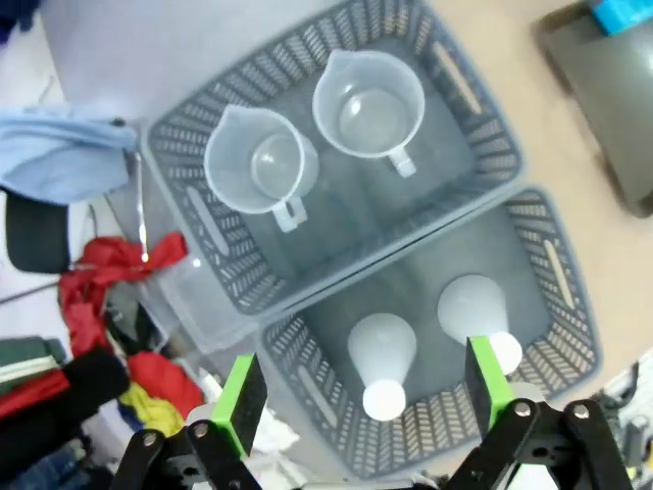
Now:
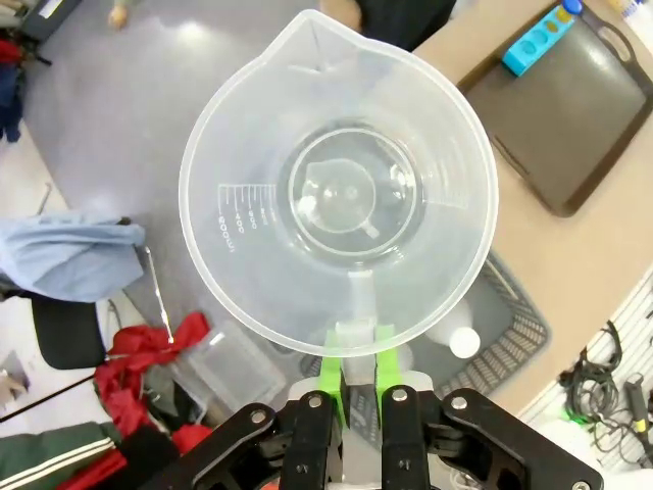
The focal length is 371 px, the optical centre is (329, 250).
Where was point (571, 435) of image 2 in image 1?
hidden
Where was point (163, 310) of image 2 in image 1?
[143, 224]
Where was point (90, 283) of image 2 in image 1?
[67, 183]
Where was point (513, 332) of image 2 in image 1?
[547, 345]
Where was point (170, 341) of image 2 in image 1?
[144, 259]
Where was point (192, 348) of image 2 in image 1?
[166, 270]
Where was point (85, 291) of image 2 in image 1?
[60, 191]
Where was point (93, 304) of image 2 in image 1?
[66, 207]
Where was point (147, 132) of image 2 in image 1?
[163, 32]
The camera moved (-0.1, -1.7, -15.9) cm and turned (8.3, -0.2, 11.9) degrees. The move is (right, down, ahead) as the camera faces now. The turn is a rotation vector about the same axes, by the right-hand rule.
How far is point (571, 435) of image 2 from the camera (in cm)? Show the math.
In image 1: hidden, so can't triangulate
Depth ~ 62.5 cm
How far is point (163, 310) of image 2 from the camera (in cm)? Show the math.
In image 1: (143, 224)
Lens distortion: too large to triangulate
Depth ~ 160.6 cm
